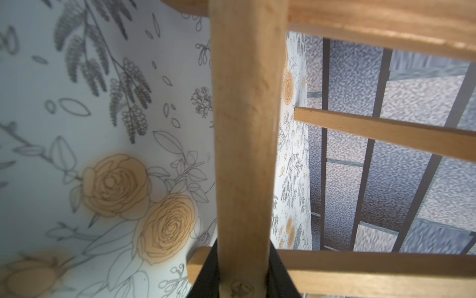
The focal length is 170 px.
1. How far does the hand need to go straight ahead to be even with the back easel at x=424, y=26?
0.6 centimetres
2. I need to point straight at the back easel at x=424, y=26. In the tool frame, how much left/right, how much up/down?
Right 6.2 centimetres / up 9.7 centimetres
